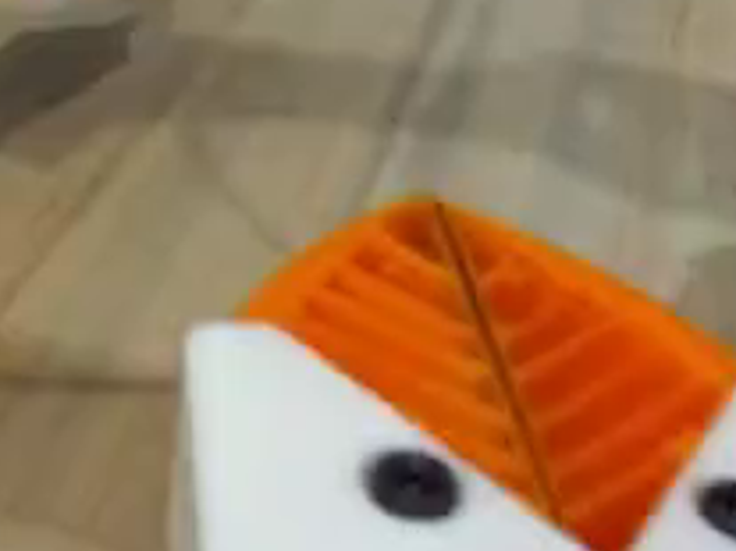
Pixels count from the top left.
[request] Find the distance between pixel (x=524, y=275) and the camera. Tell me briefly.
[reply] Somewhere near 6.1 in.
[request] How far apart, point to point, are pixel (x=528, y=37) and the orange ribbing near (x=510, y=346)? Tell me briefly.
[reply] Straight line: 19.9 in.
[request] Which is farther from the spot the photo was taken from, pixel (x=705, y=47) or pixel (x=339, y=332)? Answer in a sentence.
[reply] That would be pixel (x=705, y=47).
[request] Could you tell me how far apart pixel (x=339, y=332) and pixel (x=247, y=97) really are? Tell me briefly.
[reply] approx 16.1 in
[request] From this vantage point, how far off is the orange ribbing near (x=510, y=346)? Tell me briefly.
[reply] 5.7 in or so.
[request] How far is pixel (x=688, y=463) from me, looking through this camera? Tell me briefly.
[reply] Close to 5.1 in.
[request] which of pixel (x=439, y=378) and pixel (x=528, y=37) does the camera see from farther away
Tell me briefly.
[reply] Probably pixel (x=528, y=37).
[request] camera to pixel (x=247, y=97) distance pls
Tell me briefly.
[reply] About 21.2 in from the camera.
